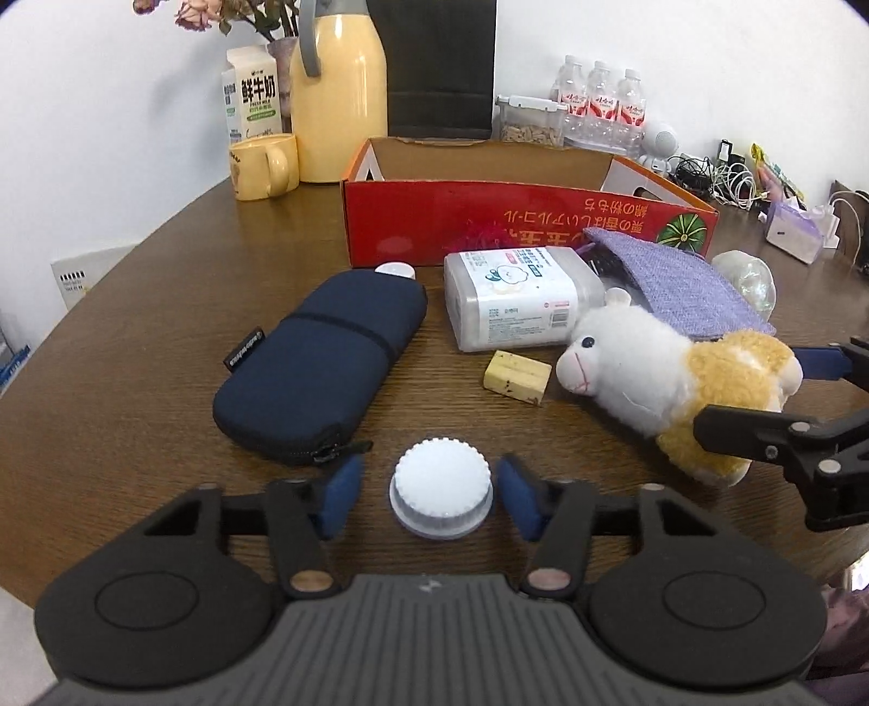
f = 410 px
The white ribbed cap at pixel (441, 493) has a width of 0.039 m.
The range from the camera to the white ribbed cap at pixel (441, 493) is 0.143 m.
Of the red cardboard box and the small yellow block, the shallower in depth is the small yellow block.
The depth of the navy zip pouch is 0.162 m.
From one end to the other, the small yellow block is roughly 0.030 m.
